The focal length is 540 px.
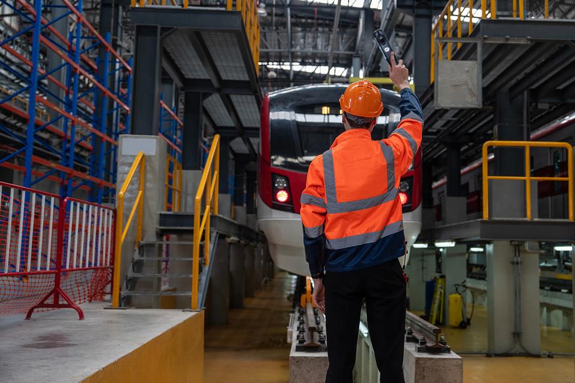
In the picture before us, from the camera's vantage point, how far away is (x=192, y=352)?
488 centimetres

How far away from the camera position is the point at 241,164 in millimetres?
18641

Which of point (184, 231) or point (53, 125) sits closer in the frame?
point (184, 231)

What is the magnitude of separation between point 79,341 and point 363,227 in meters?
2.30

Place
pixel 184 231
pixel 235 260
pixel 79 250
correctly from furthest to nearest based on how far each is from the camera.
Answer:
pixel 235 260, pixel 184 231, pixel 79 250

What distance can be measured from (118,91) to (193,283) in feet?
44.0

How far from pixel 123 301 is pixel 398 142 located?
4437 mm

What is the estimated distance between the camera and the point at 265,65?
78.1 feet

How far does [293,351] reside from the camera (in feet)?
14.1

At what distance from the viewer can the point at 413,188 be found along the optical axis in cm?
648

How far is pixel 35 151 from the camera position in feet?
42.9

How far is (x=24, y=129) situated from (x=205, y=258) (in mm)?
8505

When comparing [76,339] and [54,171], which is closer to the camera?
[76,339]

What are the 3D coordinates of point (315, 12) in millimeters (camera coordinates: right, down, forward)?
(1034, -6520, 19578)

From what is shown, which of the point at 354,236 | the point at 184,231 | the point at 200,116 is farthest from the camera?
the point at 200,116

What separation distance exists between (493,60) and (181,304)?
672cm

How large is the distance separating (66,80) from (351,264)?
12.9 meters

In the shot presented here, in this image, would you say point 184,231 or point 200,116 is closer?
point 184,231

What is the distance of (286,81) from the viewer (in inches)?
945

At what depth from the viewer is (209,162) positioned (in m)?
6.49

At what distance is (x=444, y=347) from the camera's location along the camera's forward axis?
3879mm

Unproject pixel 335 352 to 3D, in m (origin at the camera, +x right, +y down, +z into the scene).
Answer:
(0.20, 0.66, 2.21)

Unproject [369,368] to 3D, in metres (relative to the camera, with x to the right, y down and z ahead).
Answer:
(0.73, 1.57, 4.77)
